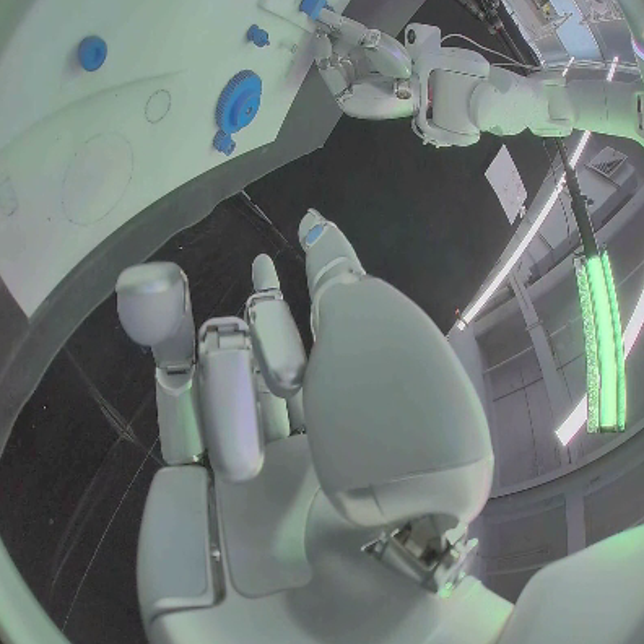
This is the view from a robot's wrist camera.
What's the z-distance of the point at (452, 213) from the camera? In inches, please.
33.8 in
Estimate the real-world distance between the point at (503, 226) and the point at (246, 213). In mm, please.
1274 mm
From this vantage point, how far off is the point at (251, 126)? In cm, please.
24.0 cm
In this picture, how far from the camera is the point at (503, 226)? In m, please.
0.836 m
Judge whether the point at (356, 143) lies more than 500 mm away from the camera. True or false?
true
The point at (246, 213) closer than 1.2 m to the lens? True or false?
true
